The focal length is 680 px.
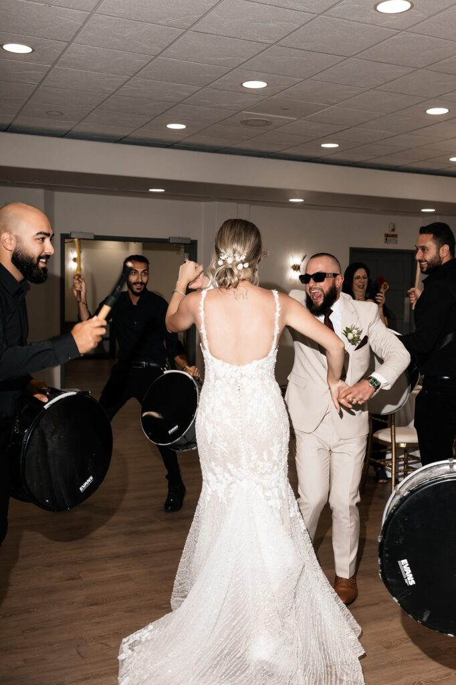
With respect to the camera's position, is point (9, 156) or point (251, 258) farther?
point (9, 156)

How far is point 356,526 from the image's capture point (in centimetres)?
349

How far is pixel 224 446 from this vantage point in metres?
2.88

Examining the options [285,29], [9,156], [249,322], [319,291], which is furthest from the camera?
[9,156]

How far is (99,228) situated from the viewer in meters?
10.2

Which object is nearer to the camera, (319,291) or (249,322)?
(249,322)

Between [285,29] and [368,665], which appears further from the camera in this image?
[285,29]

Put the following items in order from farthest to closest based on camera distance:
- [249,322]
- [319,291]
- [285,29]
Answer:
[285,29] > [319,291] > [249,322]

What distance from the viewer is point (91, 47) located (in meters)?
4.82

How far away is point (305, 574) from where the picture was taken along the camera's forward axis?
296 cm

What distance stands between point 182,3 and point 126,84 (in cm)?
173

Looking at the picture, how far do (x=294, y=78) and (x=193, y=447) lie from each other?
3.05m

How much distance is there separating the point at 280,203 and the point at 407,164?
2.66 meters

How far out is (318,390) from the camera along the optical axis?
3.40 meters

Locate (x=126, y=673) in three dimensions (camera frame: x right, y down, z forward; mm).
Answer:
(-419, 1361, 2795)

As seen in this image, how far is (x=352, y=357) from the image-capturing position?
3.42m

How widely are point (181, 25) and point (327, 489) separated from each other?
3044 millimetres

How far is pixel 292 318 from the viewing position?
114 inches

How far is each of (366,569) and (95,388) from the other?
9.09m

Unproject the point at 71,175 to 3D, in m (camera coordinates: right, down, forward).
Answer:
(-1.82, -1.94, 7.91)

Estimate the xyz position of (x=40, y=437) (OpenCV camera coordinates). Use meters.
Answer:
(-0.80, 0.40, 2.91)

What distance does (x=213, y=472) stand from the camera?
2932 millimetres

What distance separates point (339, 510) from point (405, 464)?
8.33 feet
